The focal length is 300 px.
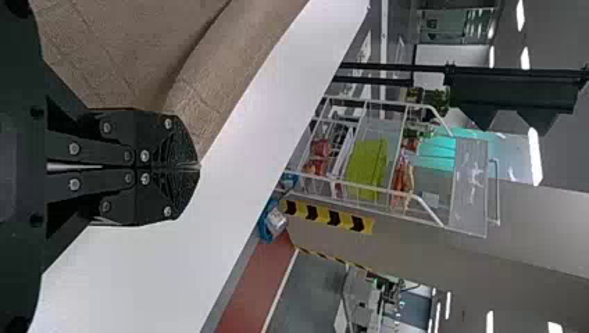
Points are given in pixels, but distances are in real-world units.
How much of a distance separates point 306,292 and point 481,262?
7.721ft

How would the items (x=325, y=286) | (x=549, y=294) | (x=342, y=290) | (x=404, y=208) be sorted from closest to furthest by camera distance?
(x=404, y=208), (x=549, y=294), (x=325, y=286), (x=342, y=290)

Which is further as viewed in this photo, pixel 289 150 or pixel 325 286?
pixel 325 286

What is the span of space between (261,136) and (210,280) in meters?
0.245

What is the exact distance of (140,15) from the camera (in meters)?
0.266

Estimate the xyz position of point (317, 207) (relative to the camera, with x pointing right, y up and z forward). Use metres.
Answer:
(0.146, -0.337, 2.416)

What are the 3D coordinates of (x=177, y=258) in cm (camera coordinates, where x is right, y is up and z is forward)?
(-15.4, -11.8, 37.8)

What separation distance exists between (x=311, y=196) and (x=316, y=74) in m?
1.411

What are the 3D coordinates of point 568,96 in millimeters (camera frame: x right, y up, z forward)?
(1642, 420, 1821)

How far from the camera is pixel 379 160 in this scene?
179.9cm

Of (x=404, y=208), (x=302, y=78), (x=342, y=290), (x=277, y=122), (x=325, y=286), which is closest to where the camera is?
(x=277, y=122)

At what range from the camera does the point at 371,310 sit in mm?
7813

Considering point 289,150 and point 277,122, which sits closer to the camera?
point 277,122

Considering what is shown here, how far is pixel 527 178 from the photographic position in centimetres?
248.6

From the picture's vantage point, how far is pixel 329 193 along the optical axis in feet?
7.730

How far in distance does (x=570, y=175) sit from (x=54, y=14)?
5071 mm

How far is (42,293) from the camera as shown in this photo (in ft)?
0.792

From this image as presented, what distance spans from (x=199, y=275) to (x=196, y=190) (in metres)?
0.128

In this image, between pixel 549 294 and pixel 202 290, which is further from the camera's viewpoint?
pixel 549 294

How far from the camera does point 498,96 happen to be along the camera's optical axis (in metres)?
1.988

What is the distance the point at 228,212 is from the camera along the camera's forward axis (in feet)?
1.538

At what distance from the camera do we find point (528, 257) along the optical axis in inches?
74.81

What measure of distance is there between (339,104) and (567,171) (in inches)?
136.81
